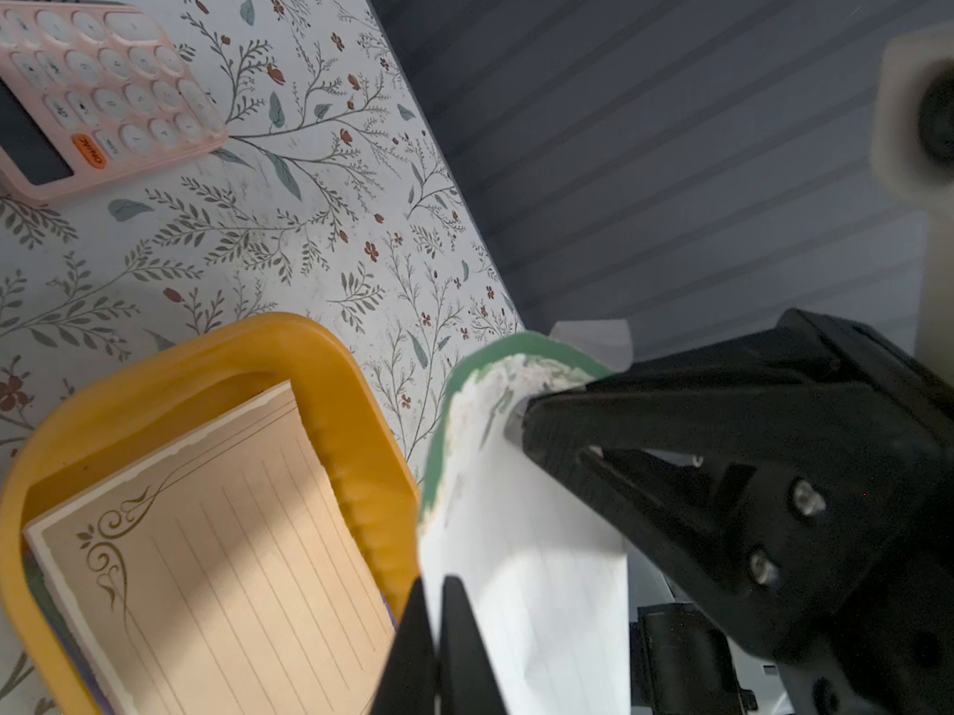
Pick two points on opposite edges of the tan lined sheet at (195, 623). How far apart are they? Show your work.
True size: about 13.0 cm
Opposite edges: (94, 670), (357, 548)
Apparent size = sqrt((357 - 94)^2 + (670 - 548)^2) = 290 px
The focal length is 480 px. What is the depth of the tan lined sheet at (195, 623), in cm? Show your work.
Depth = focal length * true size / apparent size = 480 * 13.0 / 290 = 21.5 cm
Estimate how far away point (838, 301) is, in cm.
52.8
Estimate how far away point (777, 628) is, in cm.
11.0
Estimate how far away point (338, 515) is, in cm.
28.0
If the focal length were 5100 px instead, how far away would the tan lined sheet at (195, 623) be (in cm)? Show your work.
Depth = focal length * true size / apparent size = 5100 * 13.0 / 290 = 228.6 cm
